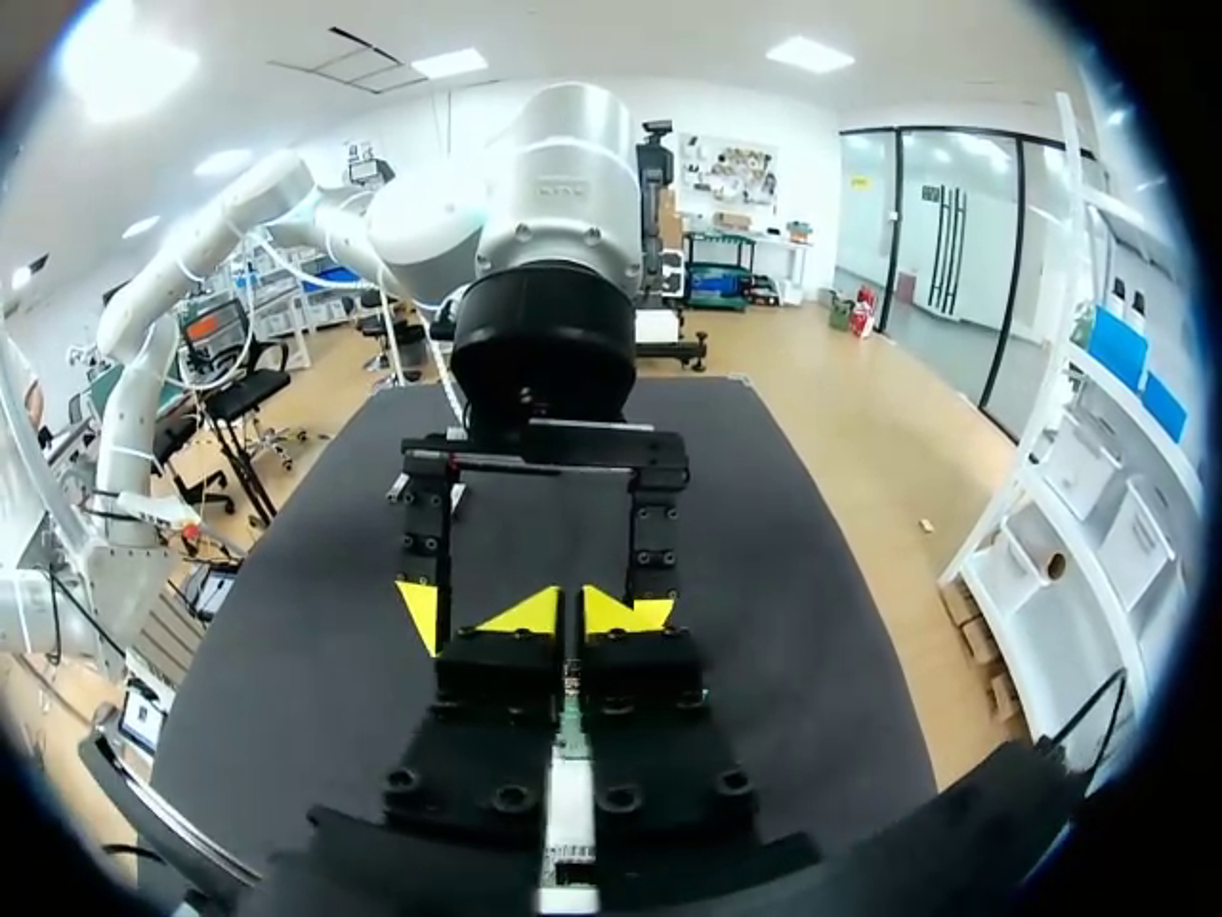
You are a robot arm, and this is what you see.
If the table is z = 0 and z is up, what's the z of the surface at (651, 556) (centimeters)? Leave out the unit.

15.5

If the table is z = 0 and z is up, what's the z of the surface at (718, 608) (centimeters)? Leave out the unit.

0.0

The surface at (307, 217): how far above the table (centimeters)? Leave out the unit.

33.7

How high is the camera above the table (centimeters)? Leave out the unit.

29.8

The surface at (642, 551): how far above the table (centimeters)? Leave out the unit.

15.7

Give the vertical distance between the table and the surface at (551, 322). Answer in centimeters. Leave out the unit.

26.0

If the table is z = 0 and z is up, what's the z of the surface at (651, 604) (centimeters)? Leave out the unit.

14.2

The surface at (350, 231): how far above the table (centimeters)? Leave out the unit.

30.0

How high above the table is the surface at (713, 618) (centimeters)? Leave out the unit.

0.0

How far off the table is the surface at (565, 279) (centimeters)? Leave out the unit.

27.1

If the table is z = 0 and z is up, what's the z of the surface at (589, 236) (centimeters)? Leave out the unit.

27.9

